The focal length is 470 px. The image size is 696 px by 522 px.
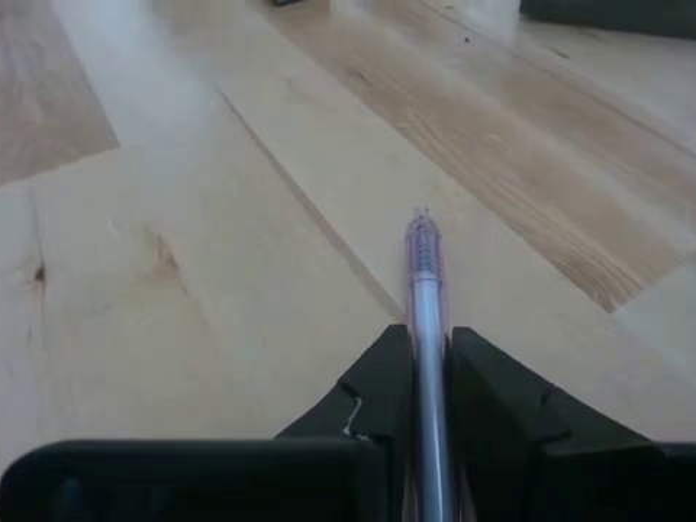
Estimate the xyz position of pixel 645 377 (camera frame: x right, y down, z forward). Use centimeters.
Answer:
(7.0, 2.8, 10.5)

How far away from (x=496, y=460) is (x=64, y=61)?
0.244 m

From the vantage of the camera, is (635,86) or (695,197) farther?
(635,86)

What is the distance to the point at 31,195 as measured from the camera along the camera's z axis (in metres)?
0.163

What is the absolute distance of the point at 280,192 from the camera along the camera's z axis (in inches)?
6.12

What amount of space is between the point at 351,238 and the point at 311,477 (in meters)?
0.107

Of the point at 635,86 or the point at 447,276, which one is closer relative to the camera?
the point at 447,276

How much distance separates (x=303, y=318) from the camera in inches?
4.86

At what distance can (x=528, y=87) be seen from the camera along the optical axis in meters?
0.187

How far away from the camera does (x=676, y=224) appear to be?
13.5cm

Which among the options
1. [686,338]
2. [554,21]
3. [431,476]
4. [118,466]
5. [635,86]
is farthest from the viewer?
[554,21]

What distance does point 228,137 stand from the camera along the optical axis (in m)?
0.177

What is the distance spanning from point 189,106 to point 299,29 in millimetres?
75

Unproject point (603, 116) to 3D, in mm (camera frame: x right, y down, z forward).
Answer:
(98, -55, 172)

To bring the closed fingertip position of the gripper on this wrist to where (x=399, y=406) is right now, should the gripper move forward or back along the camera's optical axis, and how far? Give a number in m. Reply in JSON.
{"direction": "back", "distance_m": 0.038}

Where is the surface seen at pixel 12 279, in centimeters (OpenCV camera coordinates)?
(-9.4, 0.5, 13.9)

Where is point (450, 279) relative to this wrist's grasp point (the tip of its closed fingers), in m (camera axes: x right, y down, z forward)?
(0.009, -0.014, 0.020)

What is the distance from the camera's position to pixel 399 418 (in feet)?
0.225

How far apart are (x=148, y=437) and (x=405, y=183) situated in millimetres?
101

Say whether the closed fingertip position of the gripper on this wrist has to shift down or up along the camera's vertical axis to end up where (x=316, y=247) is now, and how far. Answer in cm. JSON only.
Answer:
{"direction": "up", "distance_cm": 2.3}

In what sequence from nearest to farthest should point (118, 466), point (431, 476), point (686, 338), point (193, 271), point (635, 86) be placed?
point (118, 466), point (431, 476), point (686, 338), point (193, 271), point (635, 86)

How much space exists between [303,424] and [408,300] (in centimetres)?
6.6

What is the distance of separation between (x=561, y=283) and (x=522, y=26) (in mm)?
157

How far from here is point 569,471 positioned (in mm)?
50

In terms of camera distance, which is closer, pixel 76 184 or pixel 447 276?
pixel 447 276

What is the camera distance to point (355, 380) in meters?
0.076

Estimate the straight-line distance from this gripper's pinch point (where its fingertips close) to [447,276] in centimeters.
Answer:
2.7
